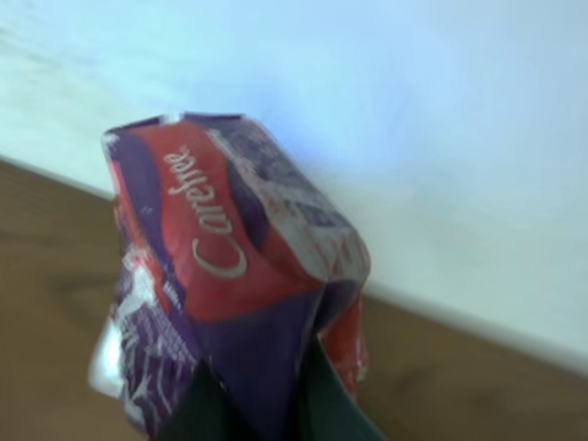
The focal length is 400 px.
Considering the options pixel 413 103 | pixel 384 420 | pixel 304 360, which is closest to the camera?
pixel 384 420

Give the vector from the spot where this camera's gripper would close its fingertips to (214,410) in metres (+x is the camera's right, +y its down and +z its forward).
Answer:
(-0.003, -0.004, -0.033)

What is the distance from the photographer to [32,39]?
24.1 cm

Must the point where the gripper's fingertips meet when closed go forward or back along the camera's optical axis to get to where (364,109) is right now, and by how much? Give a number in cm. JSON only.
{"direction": "forward", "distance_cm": 15.4}

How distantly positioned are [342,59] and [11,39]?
0.217 meters

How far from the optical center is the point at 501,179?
27.6cm

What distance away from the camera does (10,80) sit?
0.272 m

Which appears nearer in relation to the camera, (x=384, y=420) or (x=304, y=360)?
(x=384, y=420)

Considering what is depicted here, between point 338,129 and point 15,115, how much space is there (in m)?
0.260

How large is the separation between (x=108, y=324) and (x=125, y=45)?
22.2 cm

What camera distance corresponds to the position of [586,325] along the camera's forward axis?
1.321 feet

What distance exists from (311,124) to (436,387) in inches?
11.92

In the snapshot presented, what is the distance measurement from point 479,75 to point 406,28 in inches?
1.91

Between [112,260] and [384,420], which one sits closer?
[384,420]

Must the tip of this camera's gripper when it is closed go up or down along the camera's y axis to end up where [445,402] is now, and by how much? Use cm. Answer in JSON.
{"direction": "down", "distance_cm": 14.4}

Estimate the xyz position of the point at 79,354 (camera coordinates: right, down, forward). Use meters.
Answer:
(-0.175, 0.109, 0.306)

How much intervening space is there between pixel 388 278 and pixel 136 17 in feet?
1.017

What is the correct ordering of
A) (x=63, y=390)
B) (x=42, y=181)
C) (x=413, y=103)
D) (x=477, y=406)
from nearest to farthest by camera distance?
1. (x=413, y=103)
2. (x=63, y=390)
3. (x=42, y=181)
4. (x=477, y=406)

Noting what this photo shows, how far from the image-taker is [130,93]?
0.264 metres

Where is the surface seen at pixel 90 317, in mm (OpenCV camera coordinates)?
(-175, 84, 324)

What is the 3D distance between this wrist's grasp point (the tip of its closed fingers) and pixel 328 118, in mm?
193

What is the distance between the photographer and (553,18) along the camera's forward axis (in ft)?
0.642

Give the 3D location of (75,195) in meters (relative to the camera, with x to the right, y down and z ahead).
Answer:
(-0.218, -0.025, 0.376)

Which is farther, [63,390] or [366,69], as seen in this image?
[63,390]

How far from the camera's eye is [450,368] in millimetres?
429

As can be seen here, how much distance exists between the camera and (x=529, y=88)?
22.3 cm

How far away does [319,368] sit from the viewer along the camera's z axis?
0.255 feet
